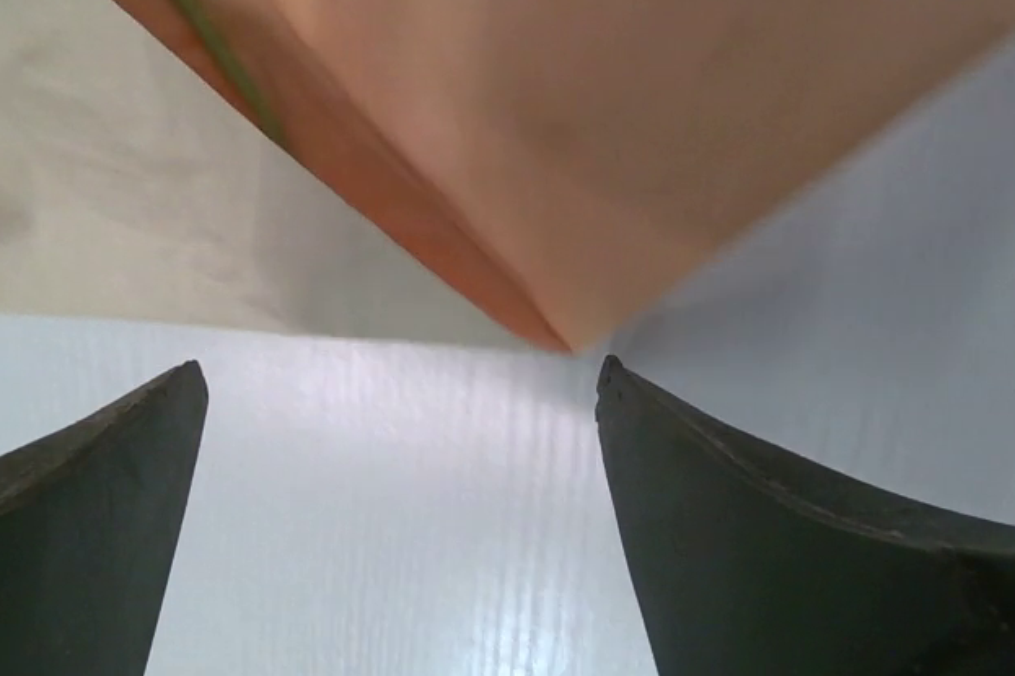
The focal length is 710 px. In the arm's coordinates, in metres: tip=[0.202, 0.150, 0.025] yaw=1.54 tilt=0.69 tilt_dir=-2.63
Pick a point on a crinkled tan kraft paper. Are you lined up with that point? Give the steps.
Crinkled tan kraft paper: pixel (590, 74)
Spot straight below the gripper: (435, 342)
Error right in the image ≈ 0.032 m
Error up in the image ≈ 0.061 m
Image right, in the arm's axes = (cos(yaw), sin(yaw)) = (cos(1.54), sin(1.54)) = (0.031, 1.000)
Image up, in the arm's axes = (-sin(yaw), cos(yaw)) = (-1.000, 0.031)
Move = error right × image right + error up × image up = 0.032 × (0.031, 1.000) + 0.061 × (-1.000, 0.031) = (-0.060, 0.034) m
New position = tip + move = (0.202, 0.150) + (-0.060, 0.034) = (0.142, 0.184) m
Length of the move = √((-0.060)² + 0.034²) = 0.069 m
Lined up (within 0.02 m)? 0.069 ≥ 0.02, so no
